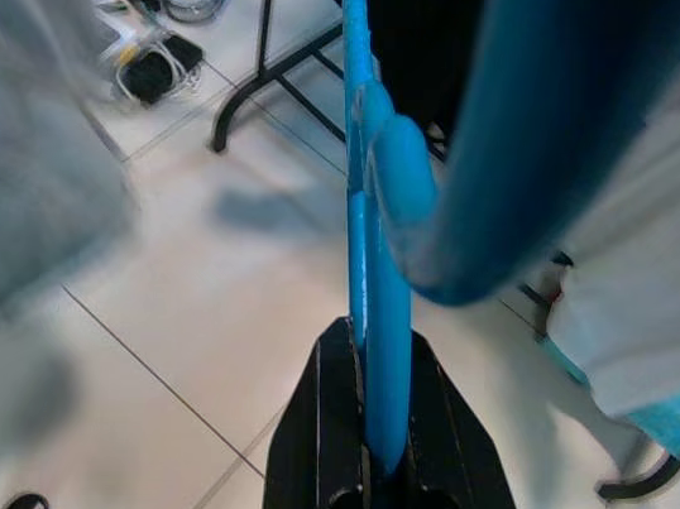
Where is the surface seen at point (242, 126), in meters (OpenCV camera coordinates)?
(-0.203, -0.264, 1.052)

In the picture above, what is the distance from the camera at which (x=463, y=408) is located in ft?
0.243

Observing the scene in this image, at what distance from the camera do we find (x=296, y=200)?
1.003m

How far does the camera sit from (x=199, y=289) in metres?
0.896

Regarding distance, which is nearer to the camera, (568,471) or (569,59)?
(569,59)

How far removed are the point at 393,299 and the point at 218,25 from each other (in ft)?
4.063

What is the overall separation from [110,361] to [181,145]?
17.18 inches

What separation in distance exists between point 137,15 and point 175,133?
0.284 meters

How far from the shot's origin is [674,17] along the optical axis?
4.9 cm

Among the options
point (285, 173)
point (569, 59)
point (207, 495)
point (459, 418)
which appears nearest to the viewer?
point (569, 59)

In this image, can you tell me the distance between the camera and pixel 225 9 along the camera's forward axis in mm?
1174

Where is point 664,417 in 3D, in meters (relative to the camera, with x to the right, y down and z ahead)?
(0.500, 0.252, 0.795)

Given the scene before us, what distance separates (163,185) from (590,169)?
986 millimetres

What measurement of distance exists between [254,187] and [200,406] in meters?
0.422

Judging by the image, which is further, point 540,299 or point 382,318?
point 540,299

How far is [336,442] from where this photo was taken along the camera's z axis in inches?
2.62

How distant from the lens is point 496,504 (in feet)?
0.205

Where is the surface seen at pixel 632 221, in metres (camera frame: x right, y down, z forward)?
(0.402, -0.045, 0.713)

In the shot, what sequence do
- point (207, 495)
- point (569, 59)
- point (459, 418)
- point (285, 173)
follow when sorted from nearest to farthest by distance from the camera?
point (569, 59) < point (459, 418) < point (207, 495) < point (285, 173)

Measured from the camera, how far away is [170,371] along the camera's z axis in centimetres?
83.8

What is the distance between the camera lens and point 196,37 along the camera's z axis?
112.1 cm

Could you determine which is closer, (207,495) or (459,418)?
(459,418)

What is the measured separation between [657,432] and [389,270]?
0.943 metres
